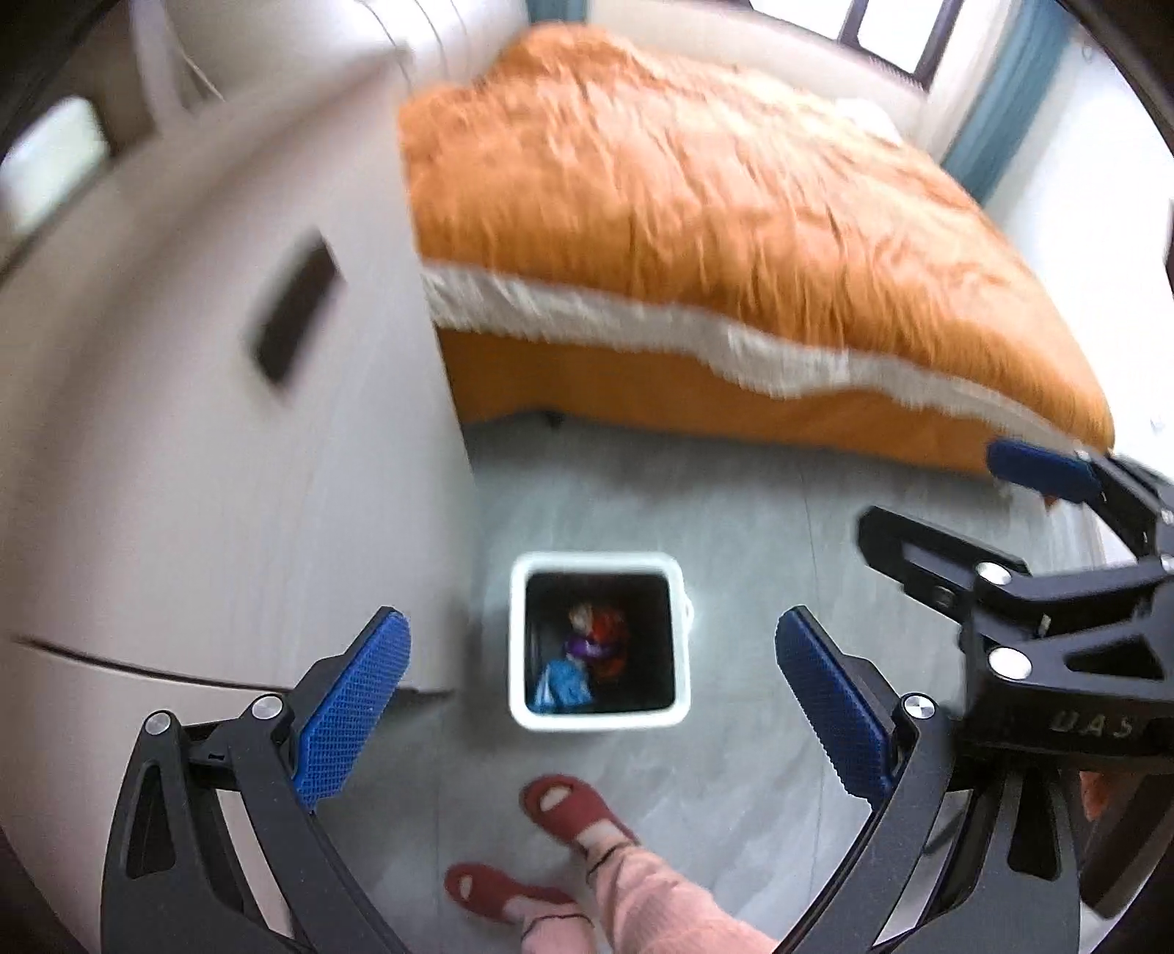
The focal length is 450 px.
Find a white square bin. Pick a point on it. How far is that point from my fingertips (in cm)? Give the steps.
Where the fingertips would meet: at (586, 608), depth ~ 13.1 cm
White square bin: at (642, 584), depth ~ 61.4 cm
Ahead = object depth - fingertip depth = 61.4 - 13.1 = 48.3 cm
Right of the fingertips ~ 7.6 cm
Down from the fingertips ~ 9.4 cm
Total distance = sqrt(ahead**2 + right**2 + down**2) = sqrt(48.3**2 + 7.6**2 + 9.4**2) = 49.8 cm
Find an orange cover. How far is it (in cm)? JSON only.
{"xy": [601, 164], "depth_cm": 54.3}
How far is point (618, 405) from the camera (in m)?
0.760
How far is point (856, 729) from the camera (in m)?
0.066
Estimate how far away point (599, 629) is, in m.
0.719
